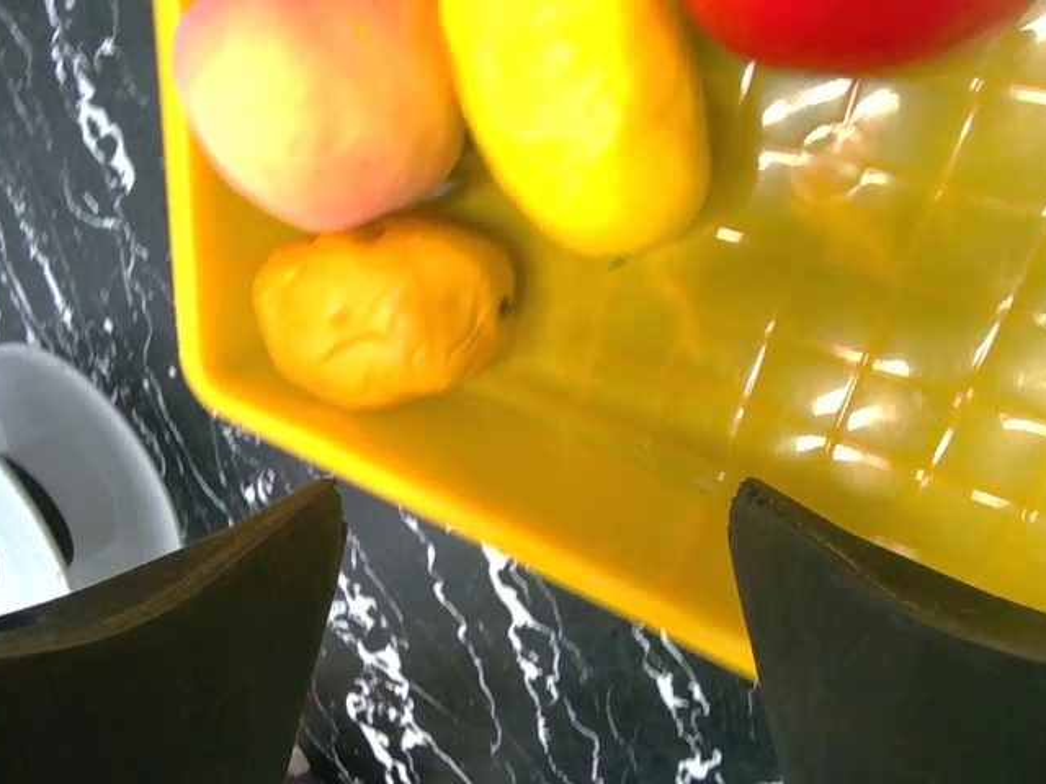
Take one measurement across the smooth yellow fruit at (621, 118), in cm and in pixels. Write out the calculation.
True size: about 5.6 cm
Endpoints: (473, 133), (704, 110)
Size in pixels = sqrt((704 - 473)^2 + (133 - 110)^2) = 232 px
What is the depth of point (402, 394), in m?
0.223
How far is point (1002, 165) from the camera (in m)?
0.172
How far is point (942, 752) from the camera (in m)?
0.070
